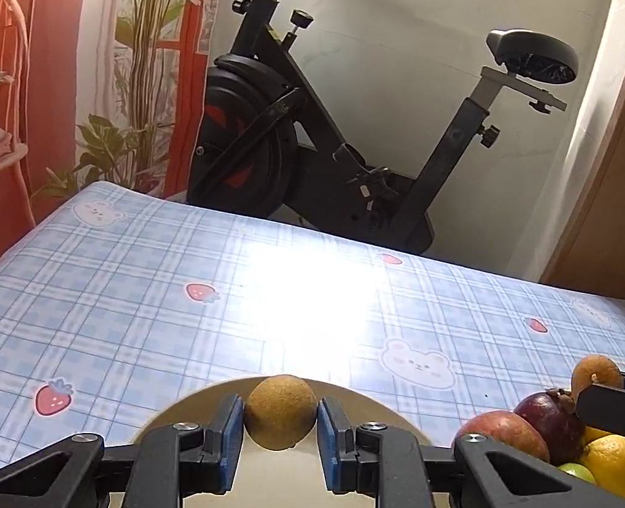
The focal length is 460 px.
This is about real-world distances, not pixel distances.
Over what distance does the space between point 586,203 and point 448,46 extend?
73.4 cm

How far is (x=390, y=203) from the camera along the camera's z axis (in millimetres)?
1106

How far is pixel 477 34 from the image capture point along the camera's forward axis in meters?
1.116

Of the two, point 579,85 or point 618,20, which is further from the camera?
point 579,85

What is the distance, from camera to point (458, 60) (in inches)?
46.13

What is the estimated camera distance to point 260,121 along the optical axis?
44.44 inches

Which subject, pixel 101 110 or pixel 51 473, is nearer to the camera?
pixel 51 473

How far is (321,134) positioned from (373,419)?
929 millimetres

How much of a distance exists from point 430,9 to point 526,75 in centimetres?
41.8

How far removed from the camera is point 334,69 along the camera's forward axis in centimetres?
132.7

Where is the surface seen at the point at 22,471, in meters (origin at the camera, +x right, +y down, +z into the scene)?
(-0.056, 0.042, 0.069)

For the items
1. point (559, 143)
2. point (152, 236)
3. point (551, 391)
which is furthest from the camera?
point (559, 143)

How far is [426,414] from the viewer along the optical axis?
0.314 meters

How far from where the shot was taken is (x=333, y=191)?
1.169 metres

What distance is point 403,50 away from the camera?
1.227 m

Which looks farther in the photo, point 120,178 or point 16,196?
point 120,178

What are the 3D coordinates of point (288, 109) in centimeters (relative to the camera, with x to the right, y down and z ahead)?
(-5.4, -35.9, 110.0)

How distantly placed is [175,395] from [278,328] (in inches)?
4.27

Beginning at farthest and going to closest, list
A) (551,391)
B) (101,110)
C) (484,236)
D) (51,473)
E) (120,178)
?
(484,236), (120,178), (101,110), (551,391), (51,473)

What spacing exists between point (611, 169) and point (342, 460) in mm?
693

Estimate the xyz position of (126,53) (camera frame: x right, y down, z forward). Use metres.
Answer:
(-0.365, -0.415, 0.809)

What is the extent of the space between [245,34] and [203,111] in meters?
0.236

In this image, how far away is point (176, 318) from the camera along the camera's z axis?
342 millimetres
